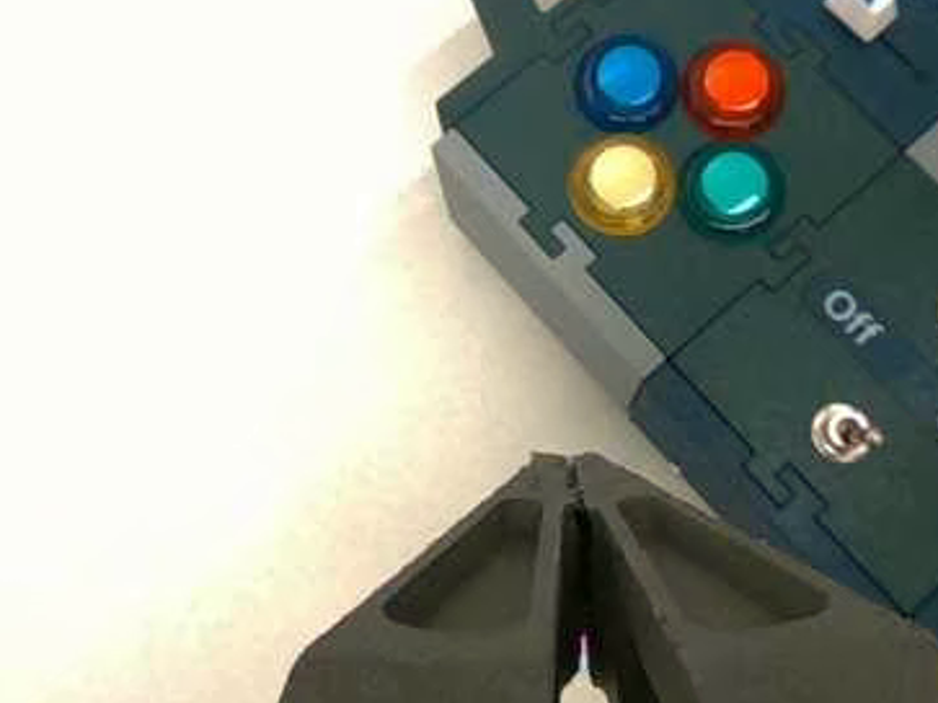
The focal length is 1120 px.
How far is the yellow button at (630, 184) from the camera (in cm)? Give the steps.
Actual size ≈ 3.2 cm
Edge pixels: (569, 184), (673, 184)
Apparent size = 673 − 569 = 104 px
Depth = focal length × actual size / apparent size = 1120 × 3.2 / 104 = 34.5 cm
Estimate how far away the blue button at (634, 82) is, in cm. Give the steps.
Actual size ≈ 2.9 cm
Edge pixels: (580, 82), (673, 82)
Apparent size = 673 − 580 = 93 px
Depth = focal length × actual size / apparent size = 1120 × 2.9 / 93 = 34.9 cm
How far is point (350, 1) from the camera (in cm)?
46.3
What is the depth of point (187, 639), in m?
0.406
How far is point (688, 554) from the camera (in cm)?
10.6
